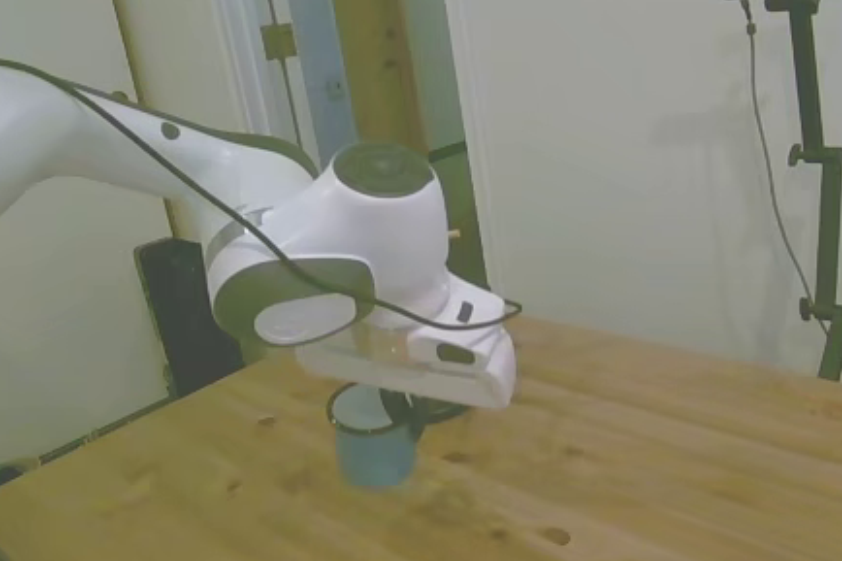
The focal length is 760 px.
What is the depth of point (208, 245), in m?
0.541
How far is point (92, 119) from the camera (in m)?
0.498
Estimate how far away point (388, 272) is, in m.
0.549
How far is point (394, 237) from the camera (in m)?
0.532
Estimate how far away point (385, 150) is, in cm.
54.8
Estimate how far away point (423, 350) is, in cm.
60.6
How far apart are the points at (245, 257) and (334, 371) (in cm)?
21.3
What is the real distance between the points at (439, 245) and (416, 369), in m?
0.151
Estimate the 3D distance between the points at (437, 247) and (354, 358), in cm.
17.0
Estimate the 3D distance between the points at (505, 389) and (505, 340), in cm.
4.0
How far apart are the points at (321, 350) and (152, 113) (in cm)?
24.6
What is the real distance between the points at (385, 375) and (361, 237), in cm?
19.6
